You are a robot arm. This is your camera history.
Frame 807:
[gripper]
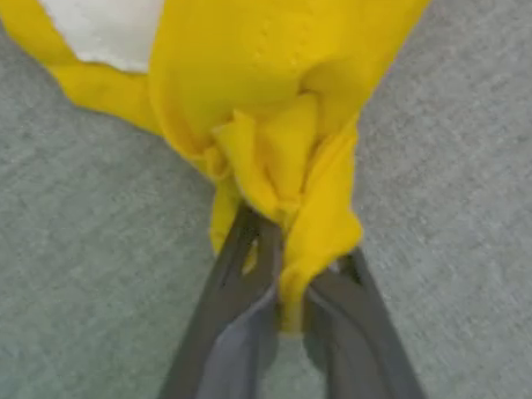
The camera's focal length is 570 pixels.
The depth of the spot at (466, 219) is 113 millimetres.
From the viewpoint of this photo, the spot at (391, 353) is 70 millimetres away.
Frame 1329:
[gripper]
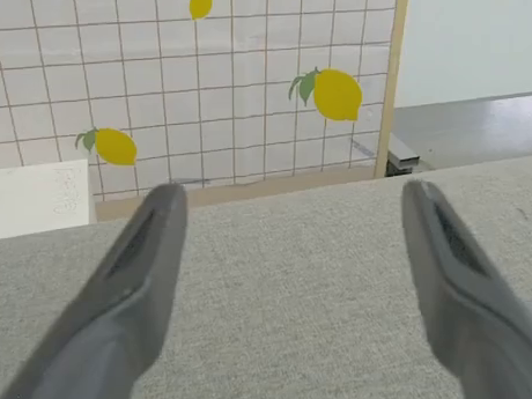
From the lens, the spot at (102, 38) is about 721 millimetres away.
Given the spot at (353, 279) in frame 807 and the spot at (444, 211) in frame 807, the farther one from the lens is the spot at (444, 211) in frame 807.
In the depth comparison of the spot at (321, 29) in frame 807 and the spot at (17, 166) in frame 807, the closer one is the spot at (321, 29) in frame 807.
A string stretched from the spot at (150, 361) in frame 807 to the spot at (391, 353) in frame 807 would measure 55 millimetres.
